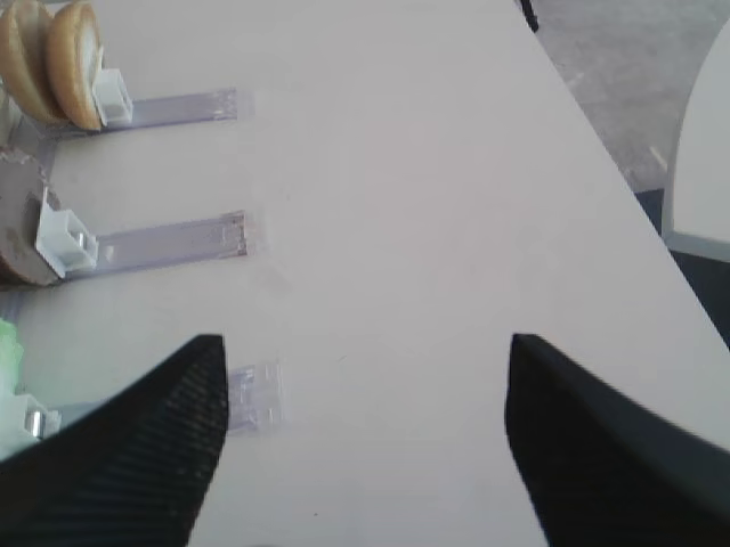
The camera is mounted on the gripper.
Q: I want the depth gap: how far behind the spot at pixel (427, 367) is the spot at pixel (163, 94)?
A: about 6.3 inches
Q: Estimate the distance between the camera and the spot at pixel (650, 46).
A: about 77.8 inches
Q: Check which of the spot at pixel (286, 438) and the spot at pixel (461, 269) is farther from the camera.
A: the spot at pixel (461, 269)
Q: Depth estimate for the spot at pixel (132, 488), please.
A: about 3.0 inches
